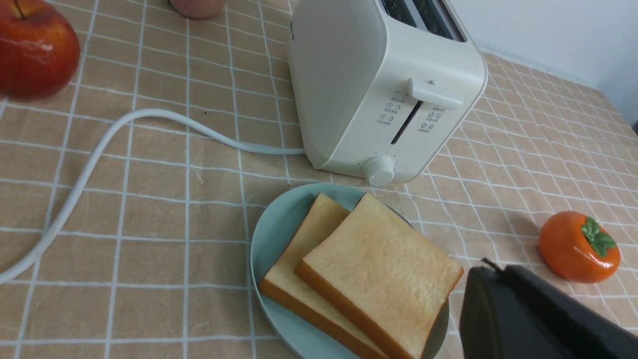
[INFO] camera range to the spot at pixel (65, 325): 0.280 meters.
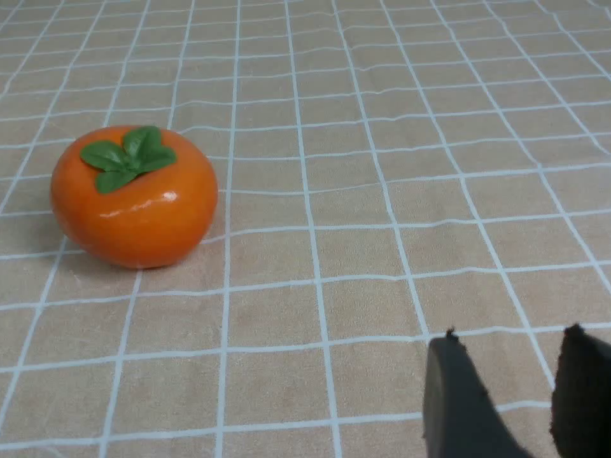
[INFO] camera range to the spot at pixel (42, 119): 0.460 meters.
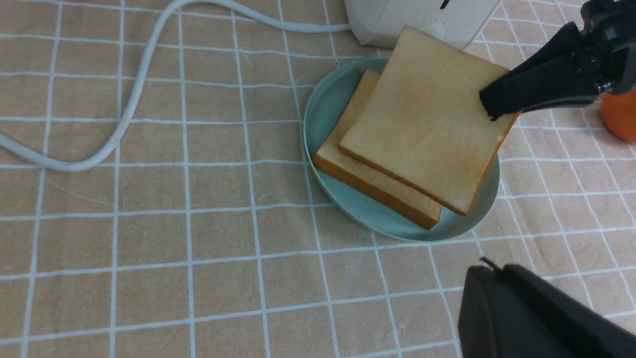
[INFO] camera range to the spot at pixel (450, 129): 0.353 meters.
